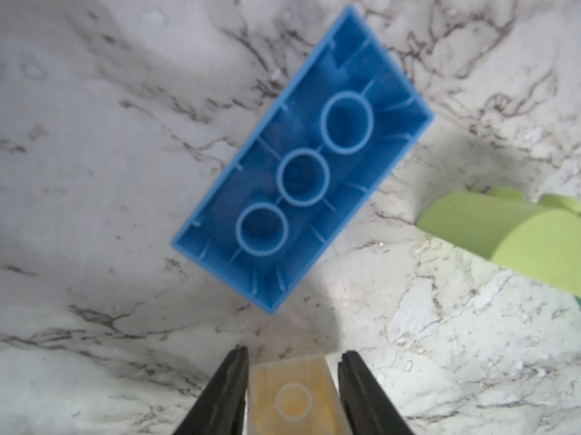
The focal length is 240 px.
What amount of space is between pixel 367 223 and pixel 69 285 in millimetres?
103

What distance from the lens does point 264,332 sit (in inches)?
3.75

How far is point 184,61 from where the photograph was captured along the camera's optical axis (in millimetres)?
69

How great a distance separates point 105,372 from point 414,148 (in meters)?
0.135

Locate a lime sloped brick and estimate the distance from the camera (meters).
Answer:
(527,245), 0.064 meters

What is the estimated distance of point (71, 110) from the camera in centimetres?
6.7

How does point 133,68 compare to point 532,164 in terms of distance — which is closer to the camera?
point 133,68

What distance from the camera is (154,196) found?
0.076 meters

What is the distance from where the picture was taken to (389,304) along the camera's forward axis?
102 mm

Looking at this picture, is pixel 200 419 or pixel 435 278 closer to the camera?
pixel 200 419

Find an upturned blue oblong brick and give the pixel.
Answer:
(300, 158)

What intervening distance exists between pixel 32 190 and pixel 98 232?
0.064 feet

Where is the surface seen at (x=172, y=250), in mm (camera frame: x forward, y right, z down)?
(81, -39, 10)

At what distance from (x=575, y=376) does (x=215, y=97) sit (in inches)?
8.91

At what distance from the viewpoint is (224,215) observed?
80 mm

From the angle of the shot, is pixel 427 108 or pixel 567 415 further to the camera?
pixel 567 415

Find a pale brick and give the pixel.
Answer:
(291, 395)

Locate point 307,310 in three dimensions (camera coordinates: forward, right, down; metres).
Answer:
(0.096, 0.007, 0.035)

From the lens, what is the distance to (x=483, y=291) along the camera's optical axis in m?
0.109

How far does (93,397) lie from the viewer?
90 mm
